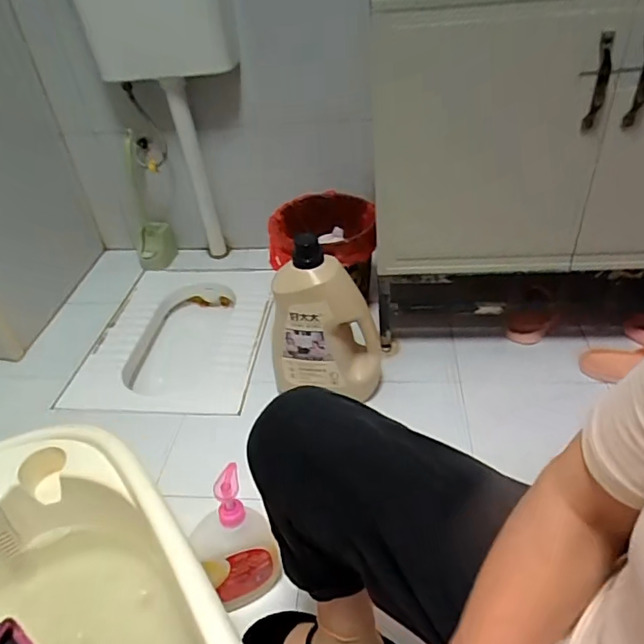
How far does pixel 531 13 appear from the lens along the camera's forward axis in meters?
0.68

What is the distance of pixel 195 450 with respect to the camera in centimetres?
104.2

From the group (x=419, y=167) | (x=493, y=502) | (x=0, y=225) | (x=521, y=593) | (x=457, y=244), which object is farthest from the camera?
(x=0, y=225)

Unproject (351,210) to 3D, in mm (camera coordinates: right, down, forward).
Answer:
(73, -279, 1260)

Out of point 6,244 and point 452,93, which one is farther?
point 6,244

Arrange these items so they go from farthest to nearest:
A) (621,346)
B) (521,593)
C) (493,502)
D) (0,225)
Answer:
(0,225) → (621,346) → (493,502) → (521,593)

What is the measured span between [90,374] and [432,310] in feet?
2.62

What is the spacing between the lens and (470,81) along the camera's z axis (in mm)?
726

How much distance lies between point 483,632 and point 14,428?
3.713ft

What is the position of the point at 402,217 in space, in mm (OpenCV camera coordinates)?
(149, -194, 932)

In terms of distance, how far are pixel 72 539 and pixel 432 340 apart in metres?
0.84

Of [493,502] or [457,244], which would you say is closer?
[493,502]

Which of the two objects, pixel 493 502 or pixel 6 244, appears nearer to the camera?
pixel 493 502

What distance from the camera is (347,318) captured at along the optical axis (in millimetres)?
967

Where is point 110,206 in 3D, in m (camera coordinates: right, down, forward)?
(-0.618, -0.339, 1.474)

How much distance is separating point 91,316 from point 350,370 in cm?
88.8

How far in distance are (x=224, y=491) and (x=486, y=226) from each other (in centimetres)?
65.9

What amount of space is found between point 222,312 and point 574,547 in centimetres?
133.1

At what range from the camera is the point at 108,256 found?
1.57 m

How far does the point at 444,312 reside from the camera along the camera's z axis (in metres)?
1.14

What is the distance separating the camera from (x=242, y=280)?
5.067 feet

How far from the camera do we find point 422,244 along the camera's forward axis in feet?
3.23

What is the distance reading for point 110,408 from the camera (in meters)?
1.15
